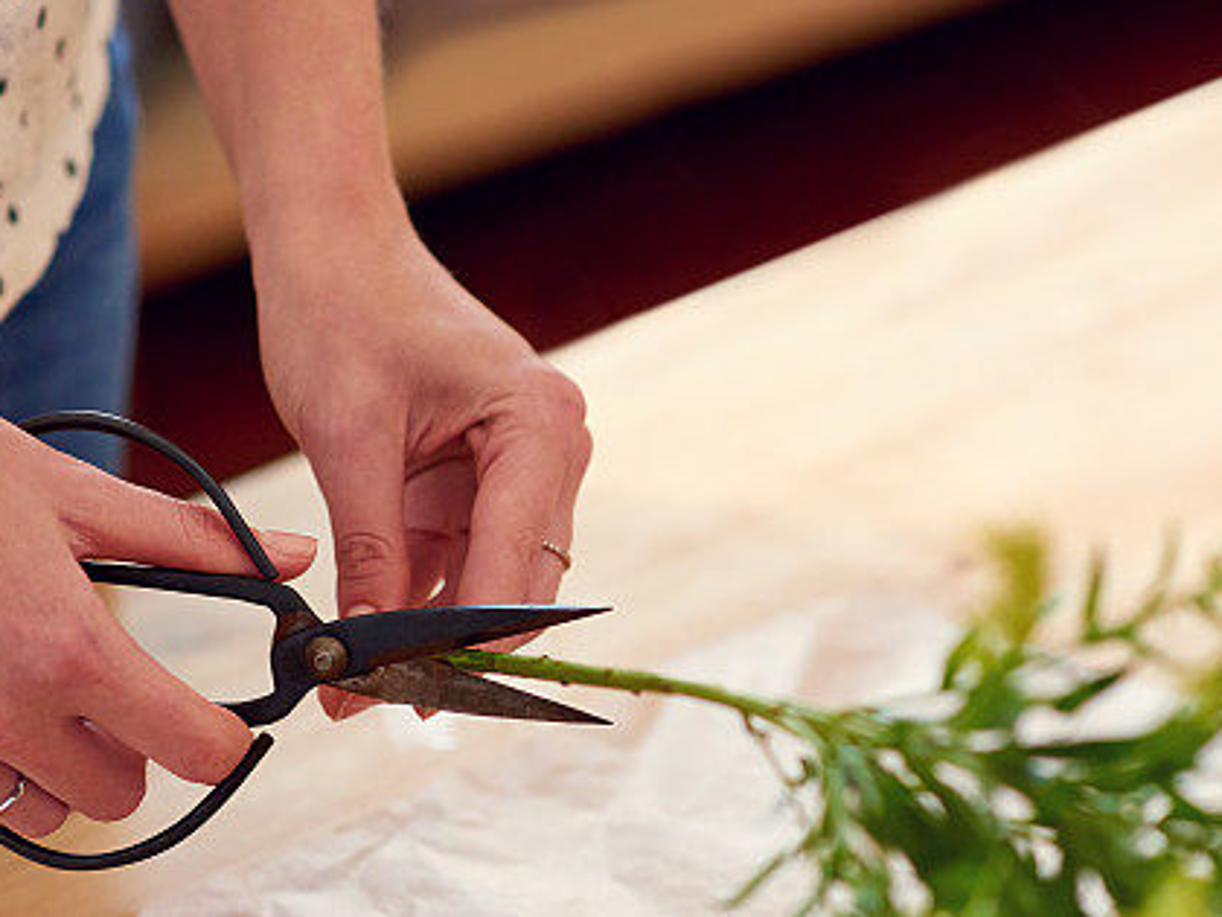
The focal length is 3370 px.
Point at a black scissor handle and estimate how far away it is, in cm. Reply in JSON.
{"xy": [170, 580], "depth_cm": 87.2}
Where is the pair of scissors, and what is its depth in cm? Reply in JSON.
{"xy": [304, 650], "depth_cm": 85.2}
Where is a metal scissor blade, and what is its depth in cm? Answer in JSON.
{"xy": [458, 694], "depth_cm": 86.0}
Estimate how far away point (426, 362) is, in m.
0.934
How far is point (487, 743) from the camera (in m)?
0.999
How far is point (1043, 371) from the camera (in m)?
1.188
